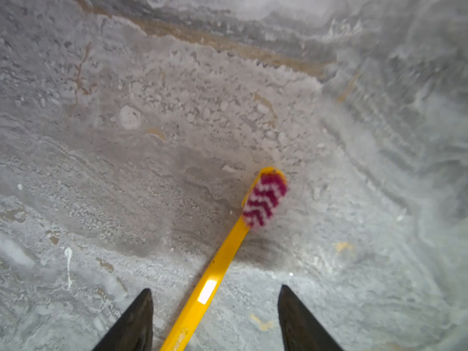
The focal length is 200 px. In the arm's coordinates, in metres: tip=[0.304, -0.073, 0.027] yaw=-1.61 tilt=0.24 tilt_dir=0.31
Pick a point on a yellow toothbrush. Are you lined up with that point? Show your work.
Yellow toothbrush: pixel (226, 255)
Where the gripper would land: (217, 280)
Offset right in the picture ≈ 0.004 m
Offset up in the picture ≈ 0.013 m
Picture right, in the arm's axes = (cos(yaw), sin(yaw)) = (cos(-1.61), sin(-1.61)) = (-0.039, -0.999)
Picture up, in the arm's axes = (-sin(yaw), cos(yaw)) = (0.999, -0.039)
Move = offset right × picture right + offset up × picture up = 0.004 × (-0.039, -0.999) + 0.013 × (0.999, -0.039) = (0.013, -0.005) m
Target = tip + move = (0.304, -0.073) + (0.013, -0.005) = (0.317, -0.078) m
Length of the move = √(0.013² + (-0.005)²) = 0.014 m
Lined up (within 0.02 m)? 0.014 < 0.02, so yes
